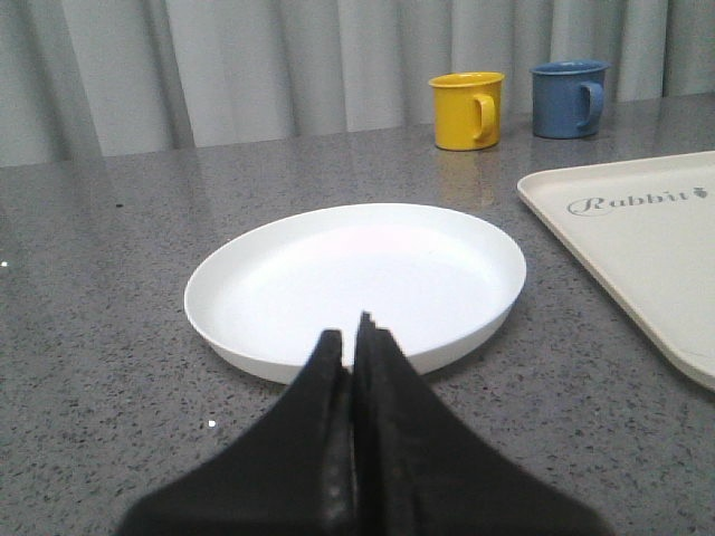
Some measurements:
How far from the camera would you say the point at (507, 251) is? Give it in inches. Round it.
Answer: 12
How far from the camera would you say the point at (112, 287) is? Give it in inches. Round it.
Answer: 14
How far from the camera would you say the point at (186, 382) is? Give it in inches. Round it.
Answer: 10
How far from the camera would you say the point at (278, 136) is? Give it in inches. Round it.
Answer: 28
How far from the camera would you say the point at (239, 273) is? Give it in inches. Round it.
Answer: 13
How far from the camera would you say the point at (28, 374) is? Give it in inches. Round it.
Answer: 11
